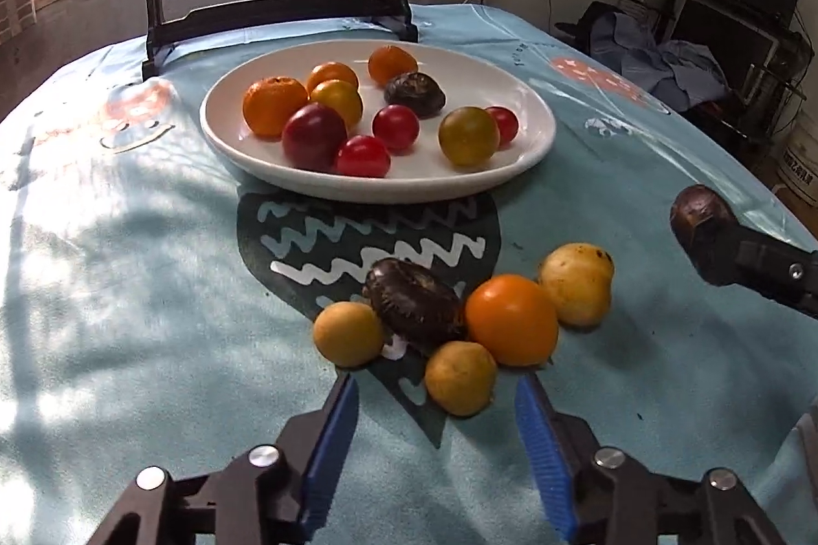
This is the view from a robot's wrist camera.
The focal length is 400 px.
Checking: how far is the dark brown fruit from my camera right now?
About 5.8 inches from the camera.

What distance is the blue tablecloth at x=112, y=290 from the camera at?
Roughly 6.1 inches from the viewpoint.

How long is the dark brown fruit physically?
I'd say 1.7 inches.

Say how far the blue tablecloth is from the dark brown fruit at x=413, y=300.
About 6.2 inches apart.

